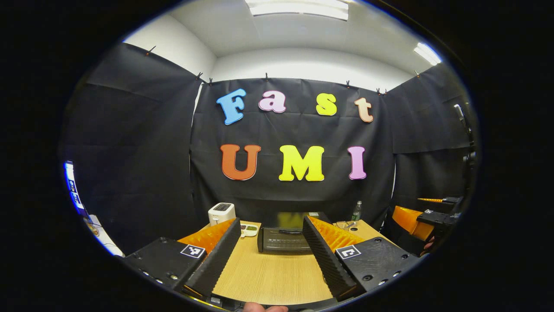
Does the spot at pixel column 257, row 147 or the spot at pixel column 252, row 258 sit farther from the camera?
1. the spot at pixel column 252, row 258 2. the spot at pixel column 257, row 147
2
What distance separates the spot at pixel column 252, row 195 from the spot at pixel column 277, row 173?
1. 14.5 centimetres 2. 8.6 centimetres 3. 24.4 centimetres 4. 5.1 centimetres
3
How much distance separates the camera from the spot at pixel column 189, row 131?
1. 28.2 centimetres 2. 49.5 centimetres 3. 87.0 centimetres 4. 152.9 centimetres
3
